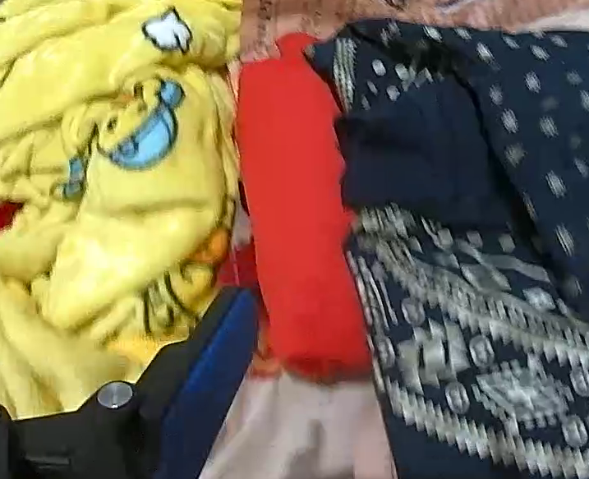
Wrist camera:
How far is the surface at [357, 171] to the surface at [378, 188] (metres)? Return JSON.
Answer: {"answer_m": 0.016}
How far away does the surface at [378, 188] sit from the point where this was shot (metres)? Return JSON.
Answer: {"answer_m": 0.283}
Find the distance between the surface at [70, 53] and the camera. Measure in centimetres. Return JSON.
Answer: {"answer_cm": 35.3}
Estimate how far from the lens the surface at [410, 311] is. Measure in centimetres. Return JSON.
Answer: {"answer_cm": 25.9}
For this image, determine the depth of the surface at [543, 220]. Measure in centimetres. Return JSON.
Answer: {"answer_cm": 25.5}
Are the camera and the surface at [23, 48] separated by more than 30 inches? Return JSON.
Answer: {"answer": false}
